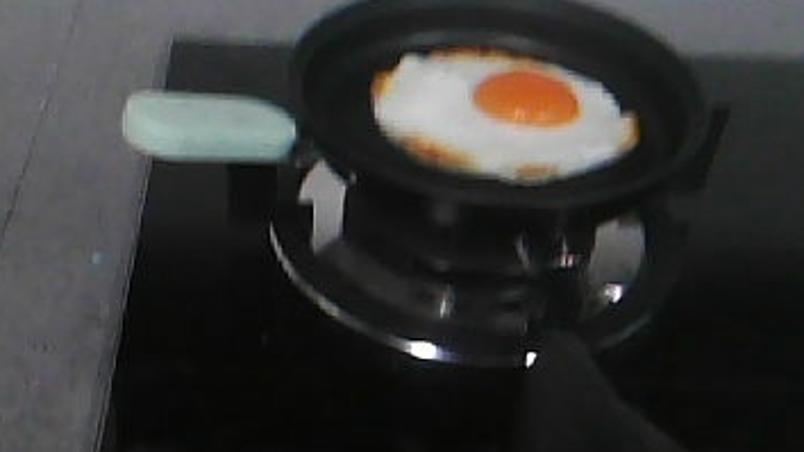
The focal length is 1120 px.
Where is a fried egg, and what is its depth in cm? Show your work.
Pixel: (500, 114)
Edges: (373, 93), (637, 138)
Size in the image = sqrt((637 - 373)^2 + (138 - 93)^2) = 268 px
Real size: about 10.6 cm
Depth = focal length * real size / size in the image = 1120 * 10.6 / 268 = 44.3 cm
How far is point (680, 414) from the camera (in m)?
0.422
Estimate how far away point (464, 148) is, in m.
0.435
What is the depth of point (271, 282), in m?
0.476
